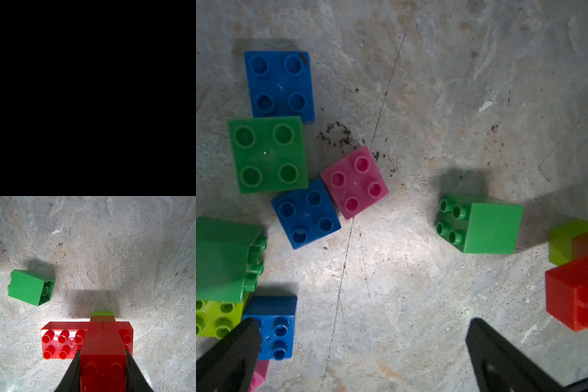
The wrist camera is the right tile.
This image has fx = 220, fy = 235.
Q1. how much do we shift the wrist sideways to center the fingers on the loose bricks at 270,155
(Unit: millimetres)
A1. 43 mm left or so.

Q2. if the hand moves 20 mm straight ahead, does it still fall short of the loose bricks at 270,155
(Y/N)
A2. Y

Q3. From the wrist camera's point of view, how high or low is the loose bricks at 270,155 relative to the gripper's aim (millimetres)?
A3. Approximately 59 mm up.

